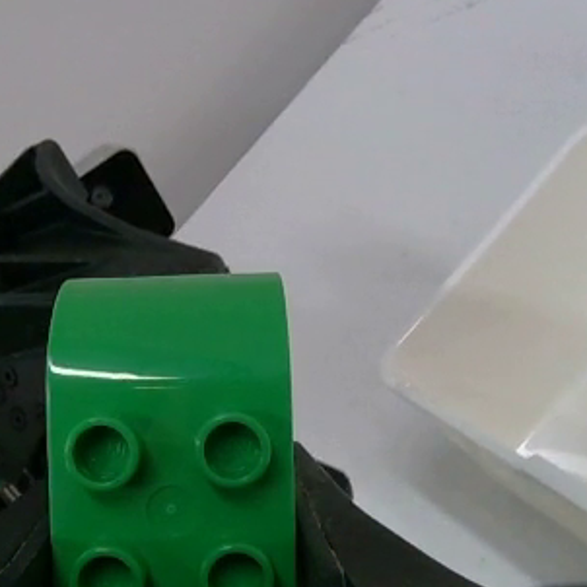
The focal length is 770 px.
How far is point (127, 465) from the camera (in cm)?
9.7
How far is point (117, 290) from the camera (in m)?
0.11
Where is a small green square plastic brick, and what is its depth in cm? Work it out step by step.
Pixel: (170, 409)
Opposite edges: (48, 457), (291, 449)
Size in pixels = √((291 - 48)² + (457 - 449)²) = 243 px
True size ≈ 3.2 cm
Distance = focal length × true size / size in pixels = 770 × 3.2 / 243 = 10.1 cm
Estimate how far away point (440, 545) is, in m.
0.35
